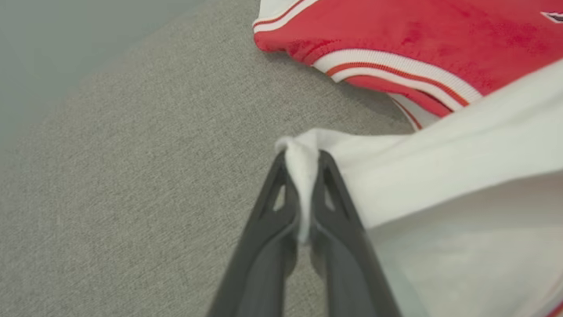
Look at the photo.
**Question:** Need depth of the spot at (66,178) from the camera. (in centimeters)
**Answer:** around 27.4 centimetres

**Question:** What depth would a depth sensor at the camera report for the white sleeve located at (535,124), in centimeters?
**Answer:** around 10.2 centimetres

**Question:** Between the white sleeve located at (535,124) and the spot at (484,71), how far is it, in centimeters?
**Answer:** around 7.7 centimetres

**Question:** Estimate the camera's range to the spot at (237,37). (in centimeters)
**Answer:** around 27.7 centimetres

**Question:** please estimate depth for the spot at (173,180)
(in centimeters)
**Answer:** around 22.8 centimetres

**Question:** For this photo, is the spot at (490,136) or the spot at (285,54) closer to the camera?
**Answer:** the spot at (490,136)

